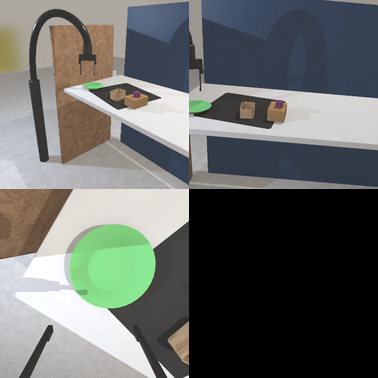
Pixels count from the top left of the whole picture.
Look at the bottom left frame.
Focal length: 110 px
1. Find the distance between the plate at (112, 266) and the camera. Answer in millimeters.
215 mm from the camera.
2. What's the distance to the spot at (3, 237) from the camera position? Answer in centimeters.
That's 27.9 cm.
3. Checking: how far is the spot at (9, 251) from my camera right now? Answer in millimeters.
Around 337 mm.
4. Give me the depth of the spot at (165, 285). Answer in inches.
Its depth is about 9.2 in.
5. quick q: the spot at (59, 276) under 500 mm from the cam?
yes
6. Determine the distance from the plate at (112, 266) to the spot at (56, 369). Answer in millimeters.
Just about 1920 mm.
